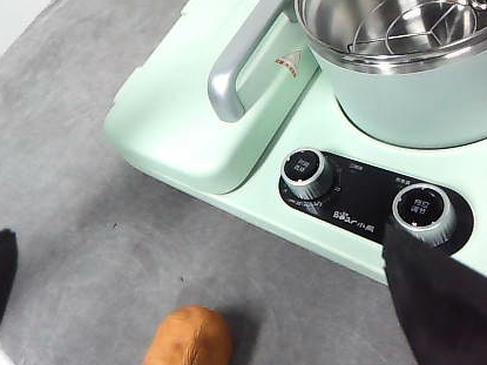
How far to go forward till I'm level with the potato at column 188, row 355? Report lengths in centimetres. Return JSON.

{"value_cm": 17.4}

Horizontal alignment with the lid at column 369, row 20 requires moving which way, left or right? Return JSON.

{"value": "right"}

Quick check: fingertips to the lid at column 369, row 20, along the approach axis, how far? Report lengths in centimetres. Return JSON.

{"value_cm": 24.4}

